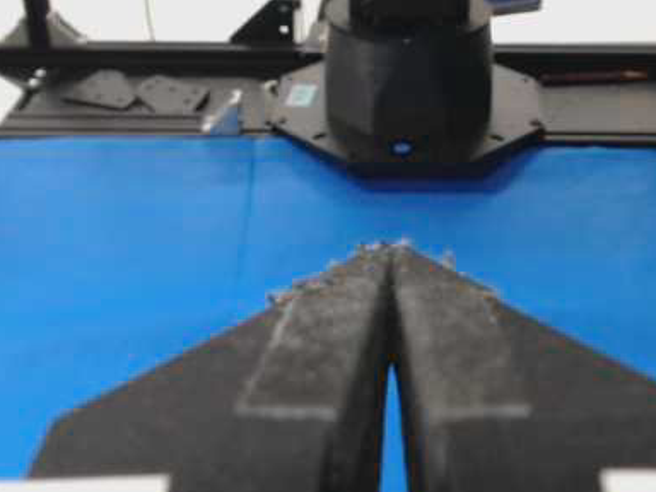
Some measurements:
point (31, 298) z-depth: 676 mm.
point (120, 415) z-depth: 91 mm.
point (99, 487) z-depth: 80 mm.
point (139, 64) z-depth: 960 mm.
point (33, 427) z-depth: 88 mm.
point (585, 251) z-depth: 707 mm.
